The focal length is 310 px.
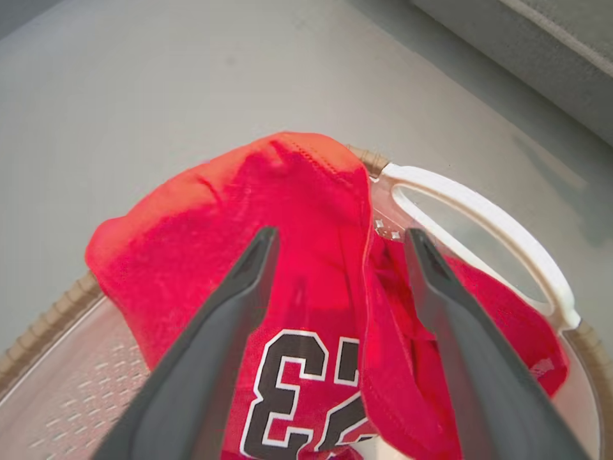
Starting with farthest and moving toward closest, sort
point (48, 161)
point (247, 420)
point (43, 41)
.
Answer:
point (43, 41) → point (48, 161) → point (247, 420)

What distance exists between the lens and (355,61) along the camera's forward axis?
1.167ft

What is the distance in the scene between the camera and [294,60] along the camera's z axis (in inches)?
13.99

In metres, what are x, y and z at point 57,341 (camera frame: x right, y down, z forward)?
(-0.112, 0.050, 0.147)

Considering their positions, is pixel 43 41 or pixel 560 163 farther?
pixel 43 41

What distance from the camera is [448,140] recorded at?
1.060 feet

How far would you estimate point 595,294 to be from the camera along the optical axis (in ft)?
0.88

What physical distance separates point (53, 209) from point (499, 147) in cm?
45.1

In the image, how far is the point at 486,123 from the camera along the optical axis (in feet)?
1.08

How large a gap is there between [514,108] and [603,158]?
0.11 metres

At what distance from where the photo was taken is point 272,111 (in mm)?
335

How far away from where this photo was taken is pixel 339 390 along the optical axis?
18.7 cm

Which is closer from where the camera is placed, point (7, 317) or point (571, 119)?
point (7, 317)

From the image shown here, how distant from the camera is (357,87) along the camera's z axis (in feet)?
1.13

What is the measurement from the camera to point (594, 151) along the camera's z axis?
0.31 metres

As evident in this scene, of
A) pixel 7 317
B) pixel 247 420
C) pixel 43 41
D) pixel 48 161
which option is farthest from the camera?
pixel 43 41

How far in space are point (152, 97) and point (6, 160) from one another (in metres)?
0.15

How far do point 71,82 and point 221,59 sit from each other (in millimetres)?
161

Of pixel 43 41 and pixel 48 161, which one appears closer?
pixel 48 161

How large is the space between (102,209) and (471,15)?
38.9 cm

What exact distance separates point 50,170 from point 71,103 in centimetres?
7.9

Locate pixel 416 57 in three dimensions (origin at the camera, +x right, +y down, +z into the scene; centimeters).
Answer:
(13.2, -20.8, 35.8)

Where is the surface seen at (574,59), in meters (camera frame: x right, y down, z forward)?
(0.216, -0.138, 0.224)
